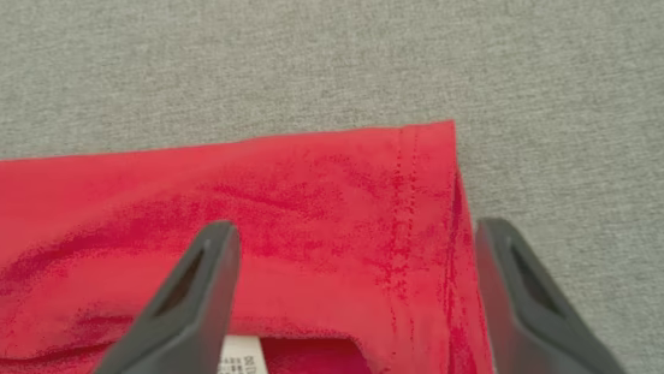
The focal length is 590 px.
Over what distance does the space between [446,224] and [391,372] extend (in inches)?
1.87

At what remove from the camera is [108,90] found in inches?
9.43

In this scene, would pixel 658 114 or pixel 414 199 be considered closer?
pixel 414 199

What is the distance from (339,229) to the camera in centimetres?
18.1

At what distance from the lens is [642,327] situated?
0.179 meters

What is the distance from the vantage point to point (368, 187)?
18.2 cm

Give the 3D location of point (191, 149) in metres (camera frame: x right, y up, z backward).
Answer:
(-0.049, 0.013, -0.210)

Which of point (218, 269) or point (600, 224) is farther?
point (600, 224)

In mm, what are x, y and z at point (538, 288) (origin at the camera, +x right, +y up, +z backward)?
(31, -15, -90)

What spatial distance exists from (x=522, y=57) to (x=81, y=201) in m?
0.167

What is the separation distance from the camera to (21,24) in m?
0.266

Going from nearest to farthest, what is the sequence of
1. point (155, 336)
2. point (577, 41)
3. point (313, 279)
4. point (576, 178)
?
point (155, 336)
point (313, 279)
point (576, 178)
point (577, 41)

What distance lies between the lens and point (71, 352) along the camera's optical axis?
183 mm

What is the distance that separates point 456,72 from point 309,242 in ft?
0.295

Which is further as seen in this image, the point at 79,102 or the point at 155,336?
the point at 79,102

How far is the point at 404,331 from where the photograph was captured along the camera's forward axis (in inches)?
6.43

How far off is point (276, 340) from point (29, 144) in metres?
0.131

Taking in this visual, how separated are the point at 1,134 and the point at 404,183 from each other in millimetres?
166

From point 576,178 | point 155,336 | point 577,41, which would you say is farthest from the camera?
point 577,41

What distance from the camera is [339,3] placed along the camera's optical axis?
24.5cm

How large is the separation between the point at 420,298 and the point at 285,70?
10.8 cm

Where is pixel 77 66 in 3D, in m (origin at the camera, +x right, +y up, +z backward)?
(-0.106, 0.050, -0.248)

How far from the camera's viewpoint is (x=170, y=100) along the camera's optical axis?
23.3cm
